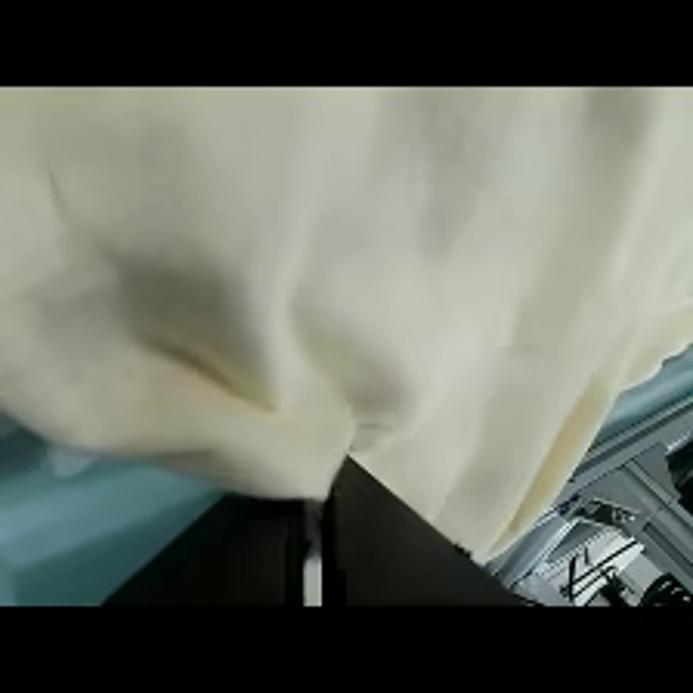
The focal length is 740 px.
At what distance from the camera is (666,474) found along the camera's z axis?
384 mm

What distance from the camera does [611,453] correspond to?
0.38 meters

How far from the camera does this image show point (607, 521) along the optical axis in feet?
1.20

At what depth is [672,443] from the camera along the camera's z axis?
0.41 meters

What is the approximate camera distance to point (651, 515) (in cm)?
36.4

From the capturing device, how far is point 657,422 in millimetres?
408

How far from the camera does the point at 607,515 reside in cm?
36.6
